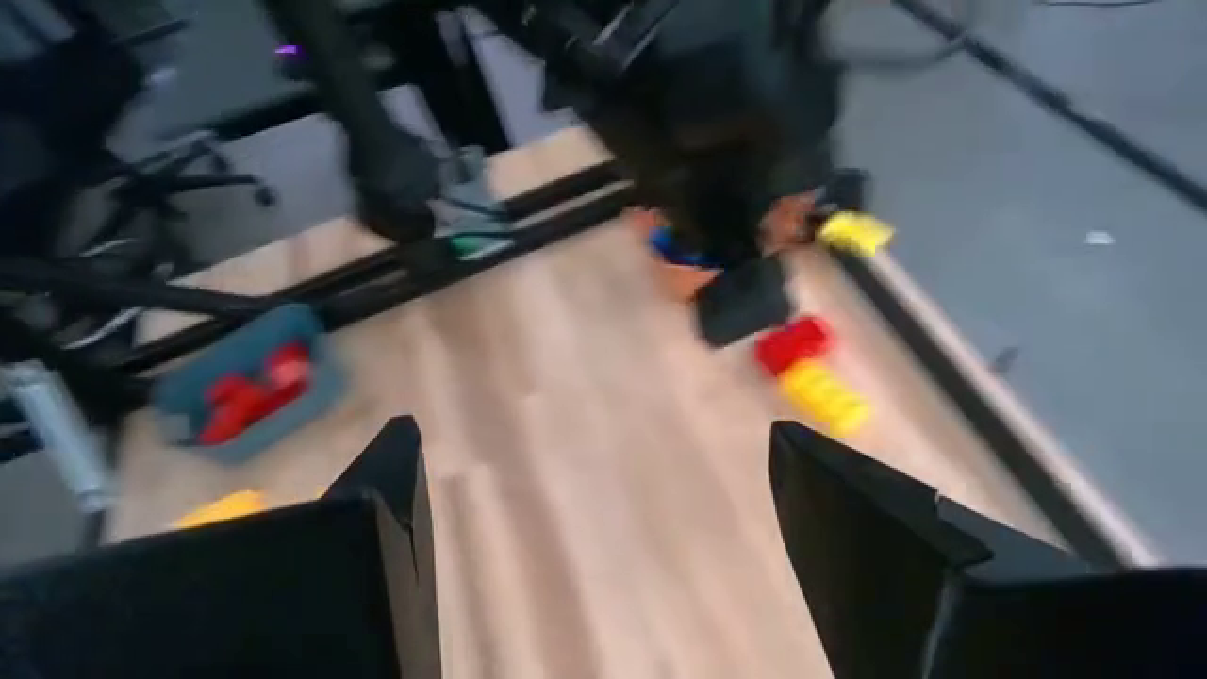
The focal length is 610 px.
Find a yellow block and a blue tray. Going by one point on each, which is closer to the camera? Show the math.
Yellow block: pixel (819, 395), depth ≈ 48.2 cm
Blue tray: pixel (236, 355), depth ≈ 60.0 cm
Comparison: 48.2 < 60.0
Answer: yellow block
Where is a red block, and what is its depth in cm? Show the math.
Position in the image: (802, 340)
Opposite edges: (758, 361), (828, 329)
Size in the image = √((828 - 758)² + (361 - 329)²) = 77 px
True size ≈ 6.4 cm
Depth = focal length × true size / size in the image = 610 × 6.4 / 77 = 50.7 cm
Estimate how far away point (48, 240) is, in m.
2.015
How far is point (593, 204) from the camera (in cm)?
67.3
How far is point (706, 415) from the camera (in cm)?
51.6
